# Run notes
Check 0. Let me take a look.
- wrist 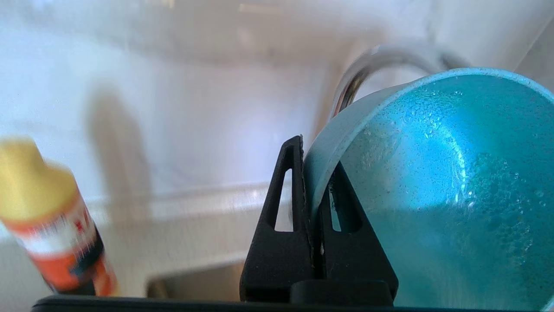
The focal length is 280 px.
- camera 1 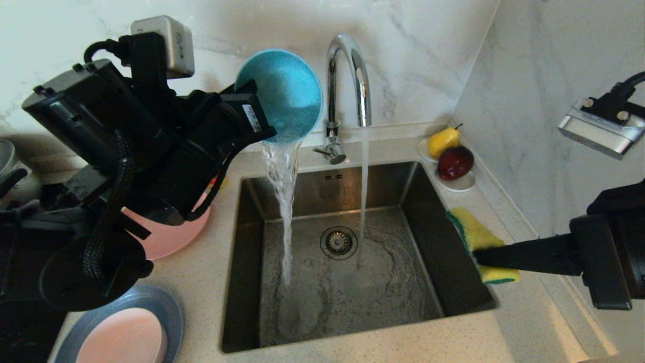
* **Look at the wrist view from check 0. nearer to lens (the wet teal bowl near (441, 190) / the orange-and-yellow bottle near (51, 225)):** the wet teal bowl
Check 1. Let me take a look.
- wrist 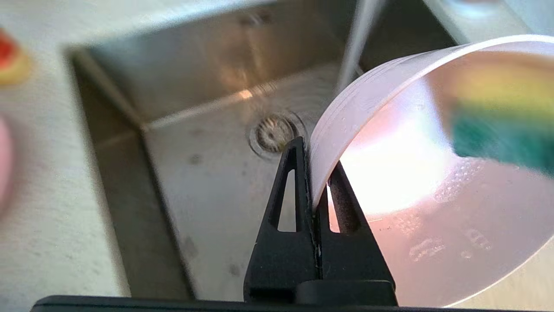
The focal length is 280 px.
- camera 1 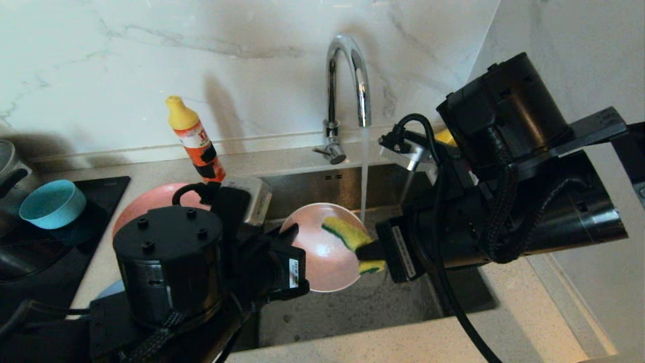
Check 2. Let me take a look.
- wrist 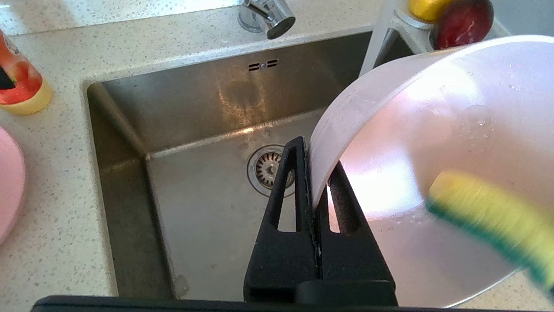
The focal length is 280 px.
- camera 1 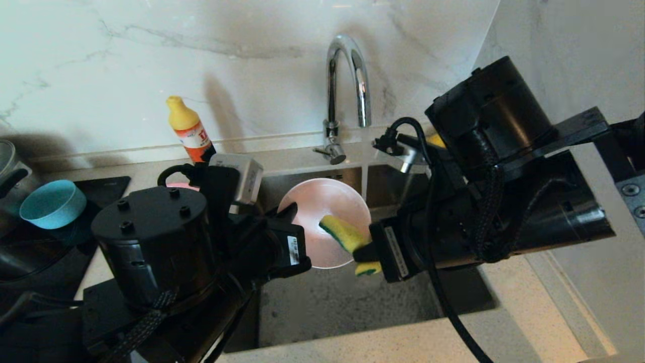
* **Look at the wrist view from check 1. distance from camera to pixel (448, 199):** 18.3 centimetres
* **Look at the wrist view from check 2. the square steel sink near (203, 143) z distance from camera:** 57.5 centimetres
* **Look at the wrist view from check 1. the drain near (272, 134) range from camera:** 56.4 centimetres
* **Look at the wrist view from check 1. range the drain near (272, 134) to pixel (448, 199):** 40.8 centimetres
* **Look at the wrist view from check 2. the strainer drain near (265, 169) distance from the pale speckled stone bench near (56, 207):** 36.1 centimetres
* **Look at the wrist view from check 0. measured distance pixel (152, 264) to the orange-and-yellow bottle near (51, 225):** 16.9 centimetres
